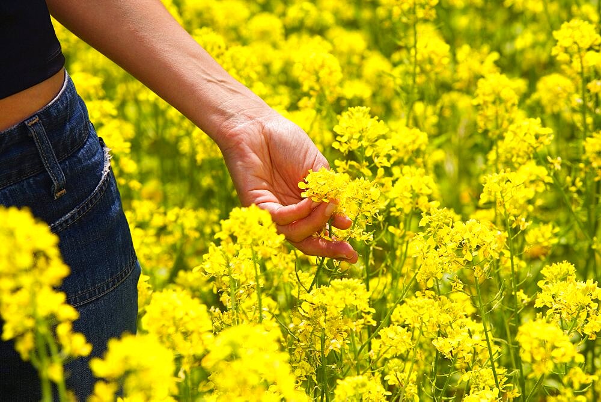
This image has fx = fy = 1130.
Prompt: Do you know how wide the belt loop is, in cm?
Response: 1.1 cm

Prompt: Of the yellow flower at pixel (x=179, y=325) and the belt loop, which one is farther from the camera?
Options: the belt loop | the yellow flower
Response: the belt loop

Prompt: Check the length of the belt loop.
Options: 6.7 cm | 13.7 cm
Response: 6.7 cm

